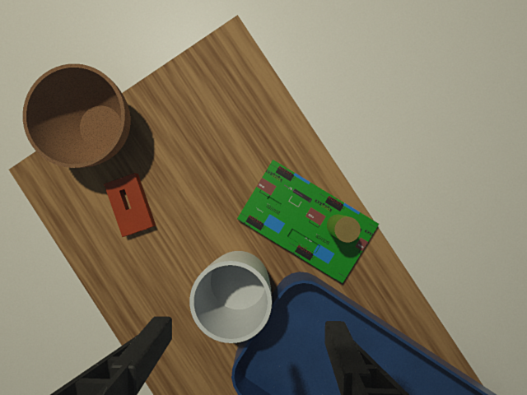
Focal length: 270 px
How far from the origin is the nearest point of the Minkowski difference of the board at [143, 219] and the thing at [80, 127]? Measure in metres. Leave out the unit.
0.026
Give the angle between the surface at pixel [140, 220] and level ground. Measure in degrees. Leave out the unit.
0
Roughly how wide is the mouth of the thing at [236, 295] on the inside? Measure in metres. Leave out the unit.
0.075
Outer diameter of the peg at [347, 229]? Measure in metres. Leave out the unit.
0.027
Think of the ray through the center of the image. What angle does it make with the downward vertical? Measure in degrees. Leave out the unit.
1
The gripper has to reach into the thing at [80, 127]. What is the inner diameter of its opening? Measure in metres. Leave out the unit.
0.106
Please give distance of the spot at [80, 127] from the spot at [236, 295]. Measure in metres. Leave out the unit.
0.292
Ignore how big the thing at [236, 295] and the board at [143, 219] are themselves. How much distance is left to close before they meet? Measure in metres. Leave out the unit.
0.087
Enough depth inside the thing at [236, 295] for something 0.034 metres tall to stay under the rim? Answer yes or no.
Yes.
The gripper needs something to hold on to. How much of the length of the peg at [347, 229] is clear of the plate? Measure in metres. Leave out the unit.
0.041
